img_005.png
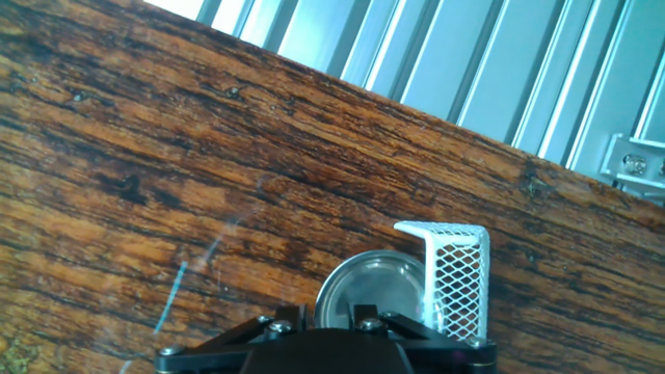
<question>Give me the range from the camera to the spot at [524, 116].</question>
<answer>11.9 inches</answer>
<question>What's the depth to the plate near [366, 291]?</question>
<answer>11.0 inches</answer>
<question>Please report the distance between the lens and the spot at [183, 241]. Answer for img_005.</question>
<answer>10.6 inches</answer>
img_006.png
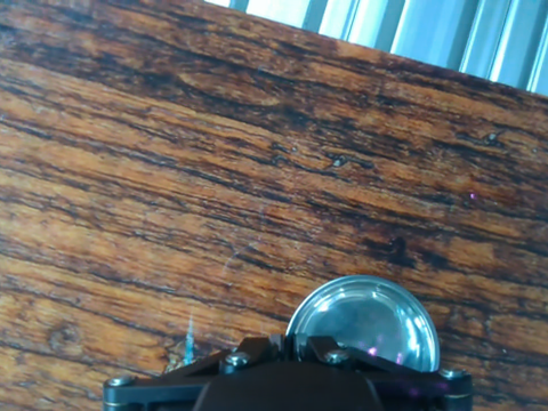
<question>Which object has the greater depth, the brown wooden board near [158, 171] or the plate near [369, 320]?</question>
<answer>the brown wooden board</answer>
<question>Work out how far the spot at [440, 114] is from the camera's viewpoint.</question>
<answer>10.8 inches</answer>
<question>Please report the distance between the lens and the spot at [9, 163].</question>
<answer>10.7 inches</answer>
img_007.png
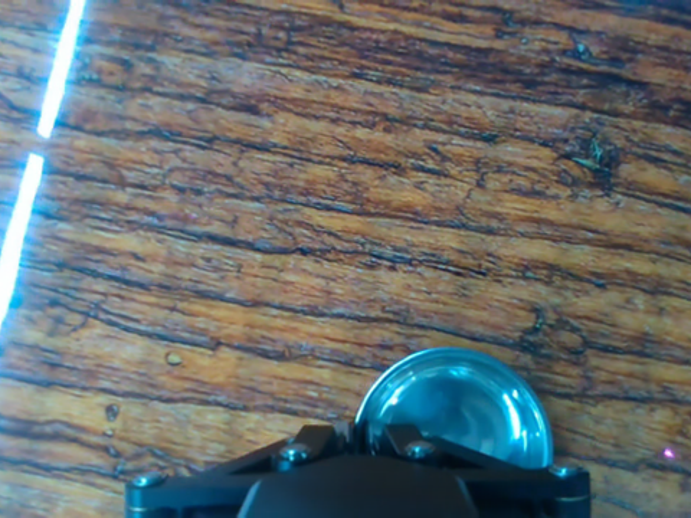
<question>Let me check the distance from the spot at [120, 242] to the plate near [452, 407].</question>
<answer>6.1 inches</answer>
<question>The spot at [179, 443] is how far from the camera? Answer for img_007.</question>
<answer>10.9 inches</answer>
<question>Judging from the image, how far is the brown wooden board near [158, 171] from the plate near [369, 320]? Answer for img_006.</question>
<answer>5.1 inches</answer>
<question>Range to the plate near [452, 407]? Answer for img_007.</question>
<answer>9.7 inches</answer>
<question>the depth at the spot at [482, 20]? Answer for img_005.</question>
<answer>11.7 inches</answer>
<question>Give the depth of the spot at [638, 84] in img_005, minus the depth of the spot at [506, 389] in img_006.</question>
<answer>1.6 inches</answer>
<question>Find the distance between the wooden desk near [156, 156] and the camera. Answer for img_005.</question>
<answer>10.5 inches</answer>
